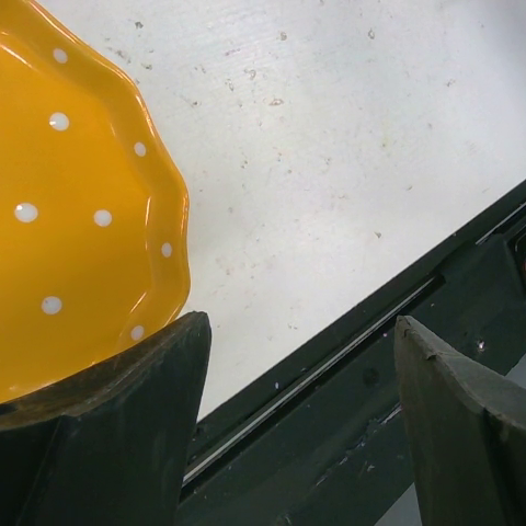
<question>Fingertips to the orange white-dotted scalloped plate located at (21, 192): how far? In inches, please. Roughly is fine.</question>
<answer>5 in</answer>
